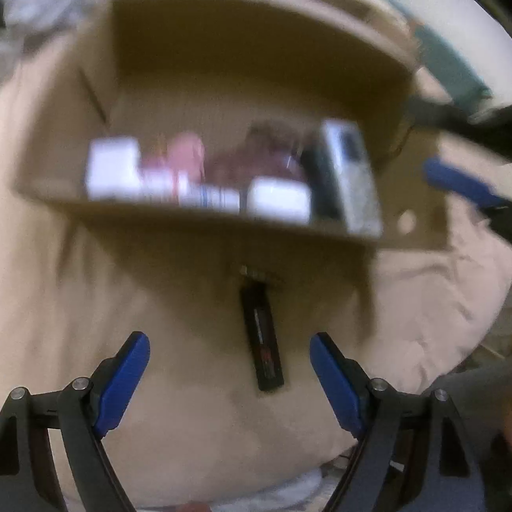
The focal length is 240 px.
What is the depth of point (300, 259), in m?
0.194
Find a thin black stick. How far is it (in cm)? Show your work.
Pixel: (262, 339)
Opposite edges: (247, 337), (275, 332)
Apparent size = √((275 - 247)² + (337 - 332)²) = 28 px
Physical size ≈ 2.1 cm
Depth = focal length × physical size / apparent size = 240 × 2.1 / 28 = 18.0 cm
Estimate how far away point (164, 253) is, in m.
0.174
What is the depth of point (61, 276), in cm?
15.4
